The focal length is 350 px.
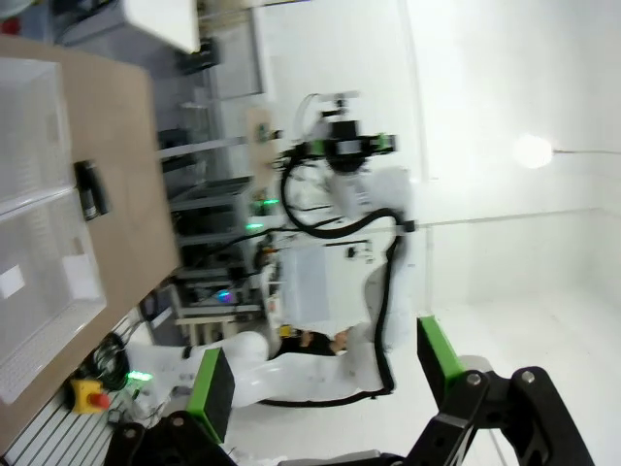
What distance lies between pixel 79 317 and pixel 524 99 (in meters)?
4.916

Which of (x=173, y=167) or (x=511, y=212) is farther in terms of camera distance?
(x=511, y=212)

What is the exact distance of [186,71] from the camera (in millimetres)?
2996

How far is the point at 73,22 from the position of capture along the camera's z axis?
1360 mm

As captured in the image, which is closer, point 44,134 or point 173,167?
point 44,134

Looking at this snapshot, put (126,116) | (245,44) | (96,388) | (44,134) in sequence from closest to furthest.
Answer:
1. (44,134)
2. (96,388)
3. (126,116)
4. (245,44)

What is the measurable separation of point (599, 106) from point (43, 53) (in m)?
5.821

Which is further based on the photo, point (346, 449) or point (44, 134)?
point (346, 449)

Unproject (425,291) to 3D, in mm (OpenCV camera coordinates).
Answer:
(1572, 738, 4679)

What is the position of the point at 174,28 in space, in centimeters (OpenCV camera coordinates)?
(-48.4, -73.6, 101.9)

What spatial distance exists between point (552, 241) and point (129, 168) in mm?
5312

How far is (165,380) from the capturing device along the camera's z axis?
0.824 m

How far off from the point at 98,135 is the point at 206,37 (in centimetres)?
294.1

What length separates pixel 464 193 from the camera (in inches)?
165.86

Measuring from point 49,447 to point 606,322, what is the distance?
17.459 ft

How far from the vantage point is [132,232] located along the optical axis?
2.541ft

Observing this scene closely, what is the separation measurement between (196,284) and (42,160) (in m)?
2.438

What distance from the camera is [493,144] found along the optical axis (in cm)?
397.0

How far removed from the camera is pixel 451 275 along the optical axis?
458.4 cm

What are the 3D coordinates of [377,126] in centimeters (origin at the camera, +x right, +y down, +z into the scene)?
(78.6, -132.9, 400.8)

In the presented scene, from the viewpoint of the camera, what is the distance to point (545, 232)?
428.4 cm

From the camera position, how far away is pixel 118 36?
1905 millimetres

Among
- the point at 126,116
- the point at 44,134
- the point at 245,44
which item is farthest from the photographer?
the point at 245,44
